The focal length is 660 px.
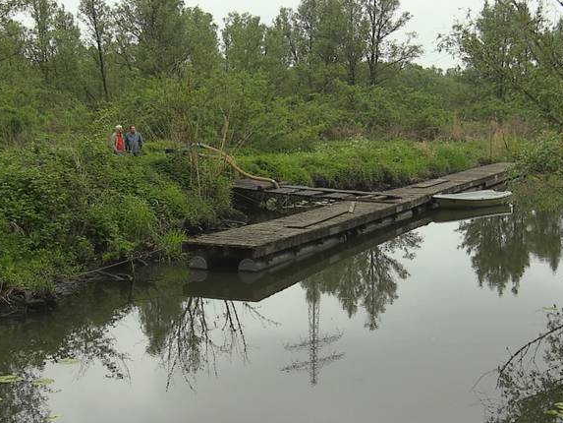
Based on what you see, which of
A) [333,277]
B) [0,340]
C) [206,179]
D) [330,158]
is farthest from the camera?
[330,158]

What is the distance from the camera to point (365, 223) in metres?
14.4

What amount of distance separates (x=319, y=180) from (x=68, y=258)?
35.2 ft

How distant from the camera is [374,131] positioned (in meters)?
31.6

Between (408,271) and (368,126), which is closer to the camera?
(408,271)

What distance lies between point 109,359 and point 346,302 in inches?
146

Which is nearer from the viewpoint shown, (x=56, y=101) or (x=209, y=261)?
(x=209, y=261)

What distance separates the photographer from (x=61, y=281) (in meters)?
9.75

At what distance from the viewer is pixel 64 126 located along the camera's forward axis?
60.3 ft

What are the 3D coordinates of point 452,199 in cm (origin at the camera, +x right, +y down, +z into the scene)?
(467, -34, 1819)

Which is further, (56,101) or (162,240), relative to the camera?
(56,101)

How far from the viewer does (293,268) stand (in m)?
11.6

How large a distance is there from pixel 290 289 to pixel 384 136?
69.1 ft

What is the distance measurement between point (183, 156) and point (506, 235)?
24.1ft

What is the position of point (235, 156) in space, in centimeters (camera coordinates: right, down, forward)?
(-127, -150, 1822)

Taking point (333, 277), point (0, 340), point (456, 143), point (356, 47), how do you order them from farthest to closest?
point (356, 47) > point (456, 143) > point (333, 277) > point (0, 340)

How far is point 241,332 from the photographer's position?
836 centimetres

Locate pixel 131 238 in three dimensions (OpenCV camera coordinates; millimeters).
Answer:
(-2554, 459, 11261)

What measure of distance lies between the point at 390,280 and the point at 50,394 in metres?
6.05

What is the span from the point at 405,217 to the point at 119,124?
741cm

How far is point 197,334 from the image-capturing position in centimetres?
835

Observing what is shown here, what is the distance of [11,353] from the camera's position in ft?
24.1

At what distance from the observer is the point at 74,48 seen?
124ft
